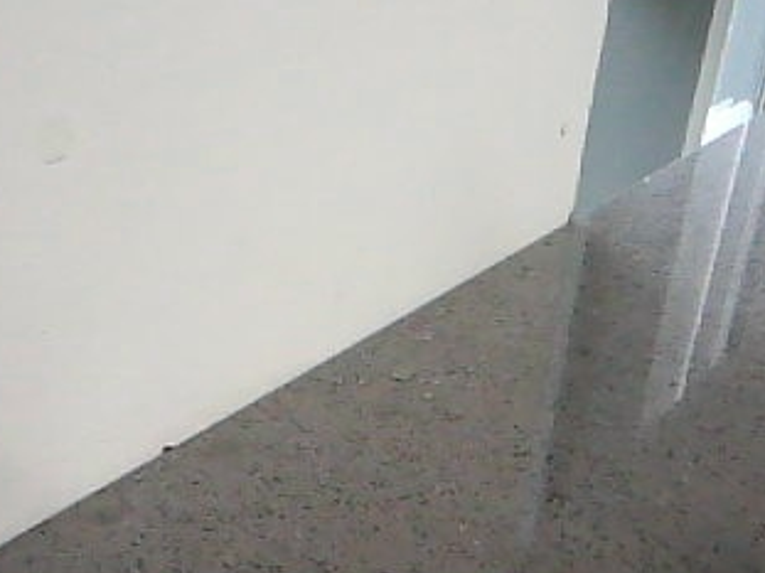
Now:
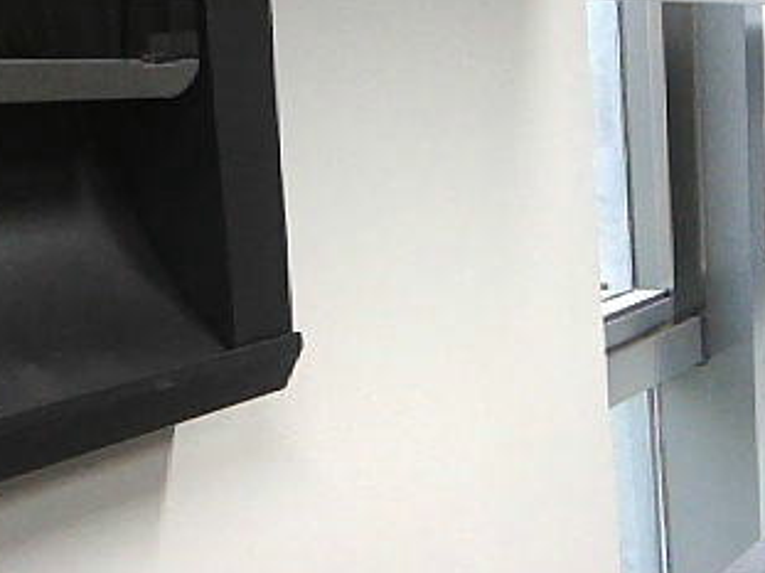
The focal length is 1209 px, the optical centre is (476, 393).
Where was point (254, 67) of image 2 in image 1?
out of view
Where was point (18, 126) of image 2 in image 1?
out of view
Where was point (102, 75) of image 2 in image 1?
out of view
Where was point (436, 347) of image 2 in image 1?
out of view
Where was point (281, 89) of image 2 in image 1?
out of view
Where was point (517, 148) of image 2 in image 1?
out of view
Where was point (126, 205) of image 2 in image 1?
out of view
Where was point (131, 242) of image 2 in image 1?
out of view
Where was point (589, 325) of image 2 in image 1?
out of view
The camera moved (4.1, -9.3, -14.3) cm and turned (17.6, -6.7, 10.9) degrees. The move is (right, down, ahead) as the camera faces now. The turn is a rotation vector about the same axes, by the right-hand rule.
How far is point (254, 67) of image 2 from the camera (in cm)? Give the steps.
Match in image 1: out of view, so can't triangulate
Depth ≈ 46.1 cm
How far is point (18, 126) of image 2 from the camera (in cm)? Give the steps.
Match in image 1: out of view, so can't triangulate
Depth ≈ 44.6 cm
